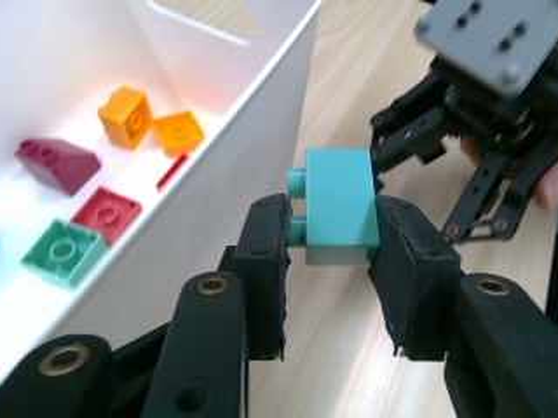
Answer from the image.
Question: Determine whether the teal brick seen at (340, 206) is located at a distance greater than 8cm from the camera. Write 1 for yes and 0 for no.
Answer: 1

Question: Determine whether the point at (211, 195) is located at a distance greater than 9cm from the camera. Write 1 for yes and 0 for no.
Answer: 1

Question: Determine whether the point at (288, 237) is located at a distance greater than 20cm from the camera. Write 1 for yes and 0 for no.
Answer: 0

Question: Determine whether the point at (290, 399) is located at a distance greater than 10cm from the camera. Write 1 for yes and 0 for no.
Answer: 1

Question: Determine whether the point at (53, 291) is located at a distance greater than 10cm from the camera. Write 1 for yes and 0 for no.
Answer: 1

Question: Determine whether the point at (421, 136) is located at a distance greater than 40cm from the camera. Write 1 for yes and 0 for no.
Answer: 0

Question: distance from camera to the point at (483, 133)?
Answer: 18.5cm.

